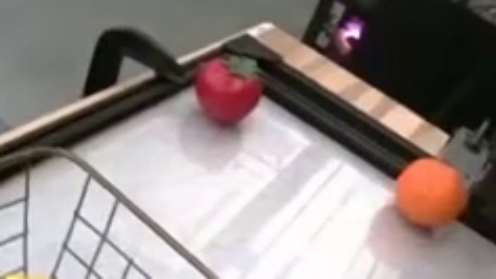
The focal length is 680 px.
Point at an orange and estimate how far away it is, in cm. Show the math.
Position in the image: (429, 191)
Endpoints: (394, 194), (469, 194)
Span in pixels = 469 − 394 = 75 px
Actual span ≈ 8.1 cm
Depth = focal length × actual span / span in pixels = 680 × 8.1 / 75 = 73.4 cm
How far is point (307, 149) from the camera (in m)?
0.792
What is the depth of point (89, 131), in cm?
65.3
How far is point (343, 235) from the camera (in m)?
0.702
